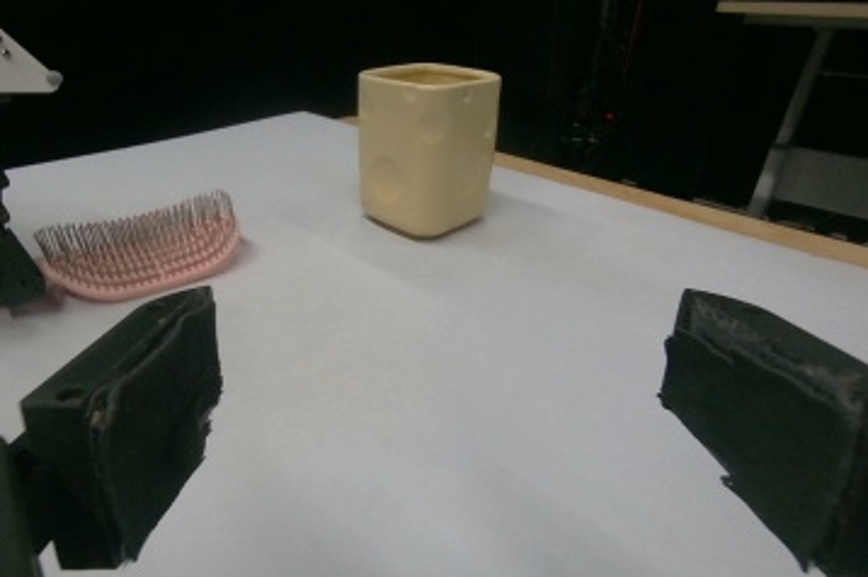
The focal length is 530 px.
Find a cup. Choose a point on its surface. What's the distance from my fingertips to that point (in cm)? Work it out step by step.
Where the fingertips would meet: pixel (428, 316), depth ~ 11.2 cm
Cup: pixel (427, 146), depth ~ 34.5 cm
Forward = object depth - fingertip depth = 34.5 - 11.2 = 23.3 cm
Right of the fingertips ~ 1.8 cm
Down from the fingertips ~ -9.7 cm
Distance = sqrt(forward**2 + right**2 + down**2) = sqrt(23.3**2 + 1.8**2 + (-9.7)**2) = 25.3 cm
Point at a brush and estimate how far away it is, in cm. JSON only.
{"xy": [139, 253], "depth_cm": 33.9}
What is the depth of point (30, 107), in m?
1.059
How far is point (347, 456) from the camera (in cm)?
21.6
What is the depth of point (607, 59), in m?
1.947
